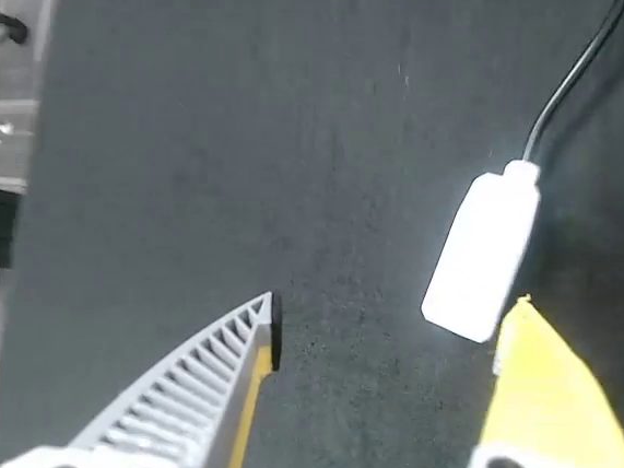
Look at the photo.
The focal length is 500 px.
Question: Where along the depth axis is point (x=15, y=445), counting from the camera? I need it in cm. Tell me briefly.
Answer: From the lens, point (x=15, y=445) is about 27 cm away.

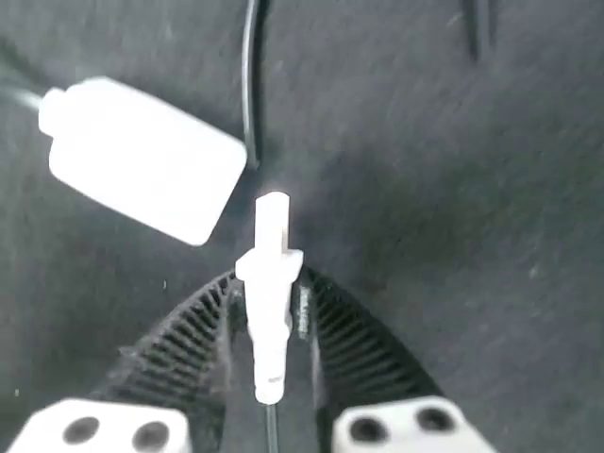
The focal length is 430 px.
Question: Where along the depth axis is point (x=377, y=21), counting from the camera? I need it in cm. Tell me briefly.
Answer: From the lens, point (x=377, y=21) is about 12 cm away.

